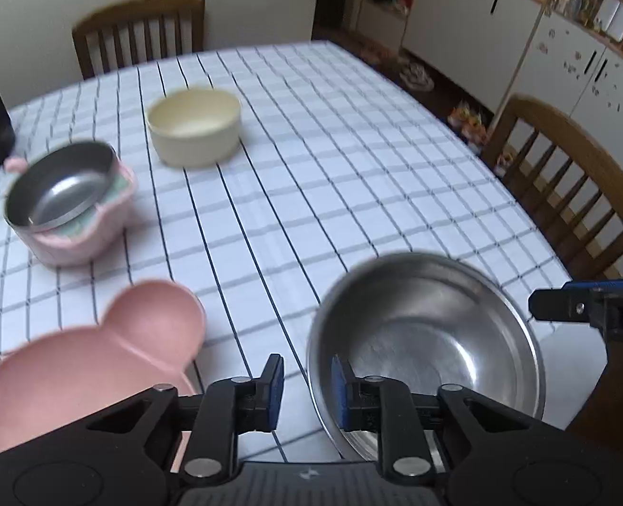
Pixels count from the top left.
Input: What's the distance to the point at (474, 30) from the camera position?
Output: 171.4 cm
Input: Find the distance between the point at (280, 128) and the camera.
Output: 45.2 cm
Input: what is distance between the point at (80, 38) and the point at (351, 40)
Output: 242.5 cm
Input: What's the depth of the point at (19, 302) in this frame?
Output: 25.7 cm
